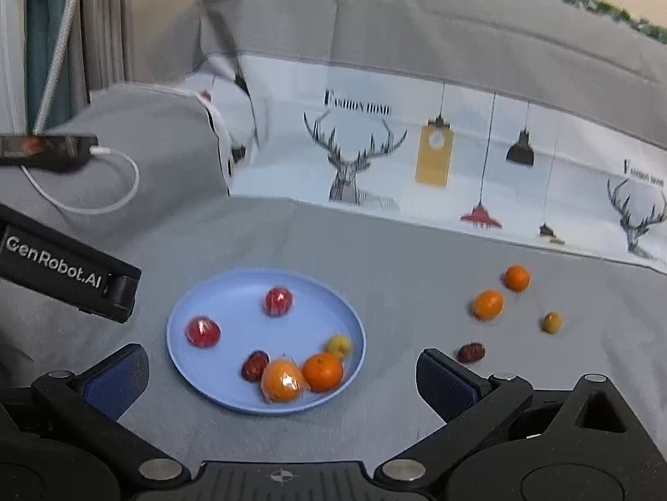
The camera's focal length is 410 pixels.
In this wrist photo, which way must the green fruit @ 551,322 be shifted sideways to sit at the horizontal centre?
Left.
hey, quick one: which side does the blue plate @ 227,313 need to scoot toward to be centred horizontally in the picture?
Right.
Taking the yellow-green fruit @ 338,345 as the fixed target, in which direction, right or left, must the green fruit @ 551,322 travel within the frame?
Left.
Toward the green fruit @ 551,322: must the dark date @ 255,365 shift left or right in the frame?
Right.
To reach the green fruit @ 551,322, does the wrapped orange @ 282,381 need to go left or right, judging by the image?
Right.
